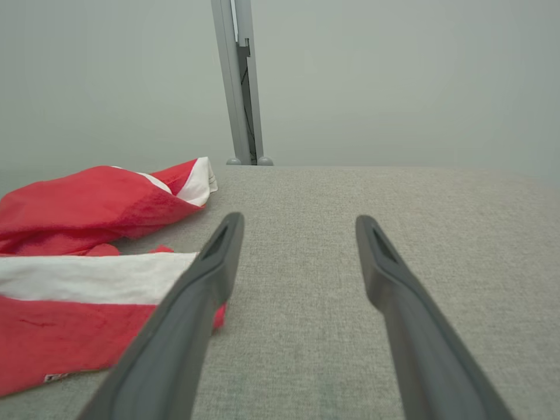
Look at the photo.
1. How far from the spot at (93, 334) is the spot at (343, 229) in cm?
19.5 cm
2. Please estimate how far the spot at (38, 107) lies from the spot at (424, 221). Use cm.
86.1 cm
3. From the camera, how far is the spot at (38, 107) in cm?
69.0 cm
